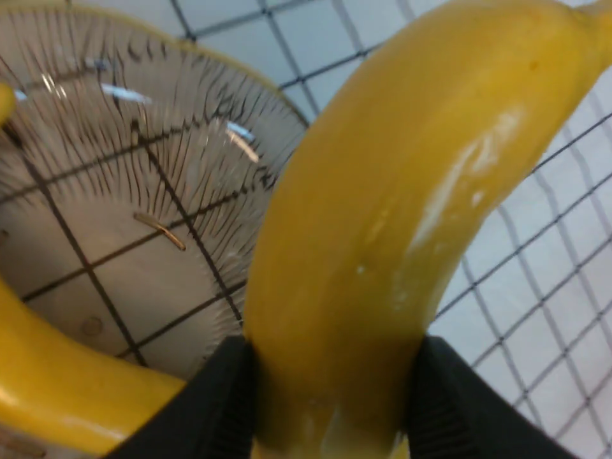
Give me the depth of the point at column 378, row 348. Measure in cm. 9.7 centimeters
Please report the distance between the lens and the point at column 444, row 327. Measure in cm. 35.1 centimeters
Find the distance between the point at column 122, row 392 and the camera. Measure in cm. 21.5 centimeters
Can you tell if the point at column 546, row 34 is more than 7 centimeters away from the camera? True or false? true
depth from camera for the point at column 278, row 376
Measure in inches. 4.0 inches
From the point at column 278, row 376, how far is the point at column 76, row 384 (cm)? 13.1 centimeters
